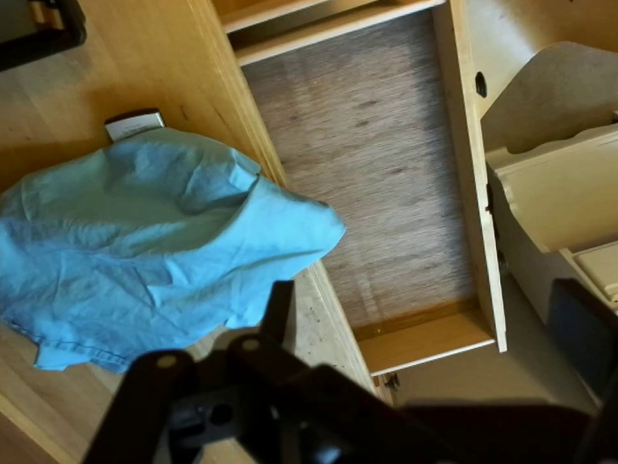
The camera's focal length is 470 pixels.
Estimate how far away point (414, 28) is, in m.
0.540
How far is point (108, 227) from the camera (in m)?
0.436
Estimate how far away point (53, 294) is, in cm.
49.1
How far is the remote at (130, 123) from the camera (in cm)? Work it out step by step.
Physical size ≈ 5.2 cm
Opposite edges: (106, 131), (161, 115)
Size in pixels = √((161 - 106)² + (131 - 115)²) = 57 px
Distance from the camera = focal length × physical size / size in pixels = 470 × 5.2 / 57 = 42.9 cm
